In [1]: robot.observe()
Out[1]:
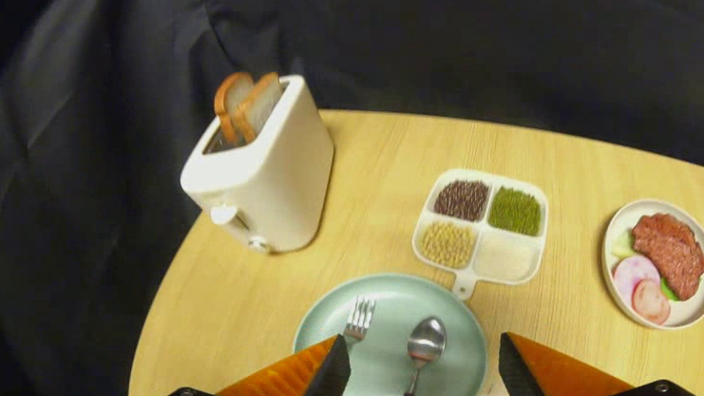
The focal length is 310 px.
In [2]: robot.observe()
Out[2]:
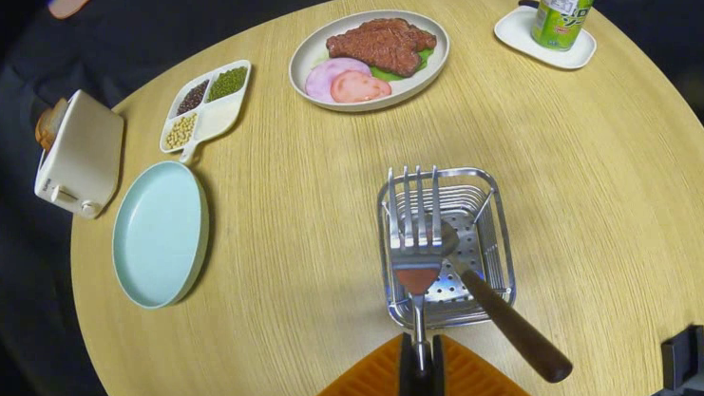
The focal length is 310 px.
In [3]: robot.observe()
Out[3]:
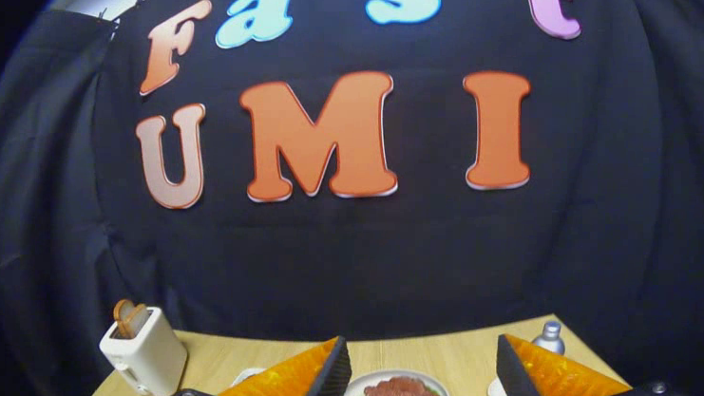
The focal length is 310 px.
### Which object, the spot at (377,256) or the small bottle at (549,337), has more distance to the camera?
spot at (377,256)

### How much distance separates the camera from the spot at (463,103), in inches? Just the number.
23.7

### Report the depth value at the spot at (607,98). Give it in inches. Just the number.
20.5

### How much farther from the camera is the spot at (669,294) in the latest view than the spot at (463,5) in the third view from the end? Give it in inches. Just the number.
3.8

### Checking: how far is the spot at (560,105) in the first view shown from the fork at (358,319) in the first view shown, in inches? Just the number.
21.9

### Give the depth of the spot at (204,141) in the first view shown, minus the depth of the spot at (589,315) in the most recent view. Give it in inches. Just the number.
-11.7

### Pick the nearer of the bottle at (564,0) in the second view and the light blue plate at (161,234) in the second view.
bottle

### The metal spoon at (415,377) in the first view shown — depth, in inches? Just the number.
10.9

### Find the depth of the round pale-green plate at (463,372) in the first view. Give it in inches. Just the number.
10.4

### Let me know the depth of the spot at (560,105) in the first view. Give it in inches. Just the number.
18.9

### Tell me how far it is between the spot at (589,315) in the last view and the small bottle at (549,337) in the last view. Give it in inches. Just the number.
20.7

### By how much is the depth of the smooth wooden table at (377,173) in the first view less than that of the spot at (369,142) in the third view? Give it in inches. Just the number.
5.9

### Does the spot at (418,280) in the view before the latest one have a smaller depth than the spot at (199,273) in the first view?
Yes.

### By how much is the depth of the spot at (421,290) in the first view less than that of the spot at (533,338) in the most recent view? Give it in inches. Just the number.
10.1

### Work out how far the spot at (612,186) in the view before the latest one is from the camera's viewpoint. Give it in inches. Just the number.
9.6

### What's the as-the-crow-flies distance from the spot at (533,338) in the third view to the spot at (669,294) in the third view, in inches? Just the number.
19.2

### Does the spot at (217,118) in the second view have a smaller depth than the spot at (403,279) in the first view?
No.

